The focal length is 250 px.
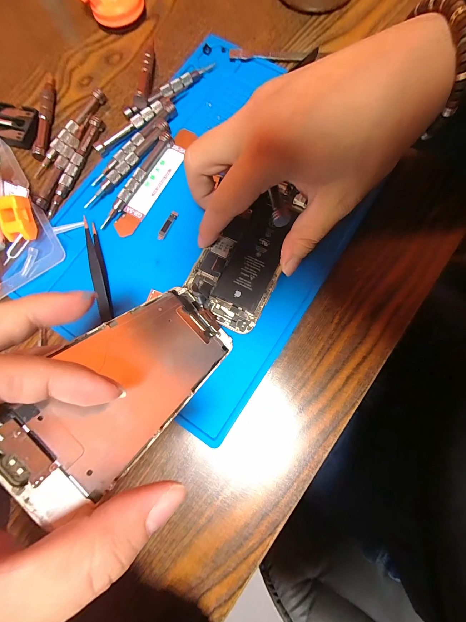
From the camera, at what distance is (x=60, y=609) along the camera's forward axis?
0.07 metres

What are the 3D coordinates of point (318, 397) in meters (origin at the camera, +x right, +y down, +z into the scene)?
(0.065, 0.065, 0.188)

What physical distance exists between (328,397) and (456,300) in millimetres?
372

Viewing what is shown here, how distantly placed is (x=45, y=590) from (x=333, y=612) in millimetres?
458

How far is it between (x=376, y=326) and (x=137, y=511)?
0.19m

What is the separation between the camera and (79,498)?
9.5cm

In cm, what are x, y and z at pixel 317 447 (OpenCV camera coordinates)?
(6.2, 10.0, 18.2)

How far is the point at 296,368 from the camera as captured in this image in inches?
7.59

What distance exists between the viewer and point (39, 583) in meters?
0.07

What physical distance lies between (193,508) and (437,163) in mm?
328

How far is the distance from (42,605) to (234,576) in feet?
0.48

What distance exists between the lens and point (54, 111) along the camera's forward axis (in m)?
0.25

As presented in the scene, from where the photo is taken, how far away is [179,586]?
168mm

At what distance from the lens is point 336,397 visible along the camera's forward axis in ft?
0.62

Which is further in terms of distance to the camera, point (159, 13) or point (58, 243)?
point (159, 13)

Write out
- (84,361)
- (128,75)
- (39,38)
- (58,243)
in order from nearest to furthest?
1. (84,361)
2. (58,243)
3. (128,75)
4. (39,38)

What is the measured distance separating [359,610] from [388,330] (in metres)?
0.42

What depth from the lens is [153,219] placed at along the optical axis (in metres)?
0.22

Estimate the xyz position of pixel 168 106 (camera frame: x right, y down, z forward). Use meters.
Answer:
(-0.060, -0.191, 0.231)

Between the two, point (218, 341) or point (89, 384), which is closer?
point (89, 384)

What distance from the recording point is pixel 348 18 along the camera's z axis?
10.04 inches

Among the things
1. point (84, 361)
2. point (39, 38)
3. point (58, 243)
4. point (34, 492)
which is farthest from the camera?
point (39, 38)

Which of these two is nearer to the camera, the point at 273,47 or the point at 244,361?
the point at 244,361
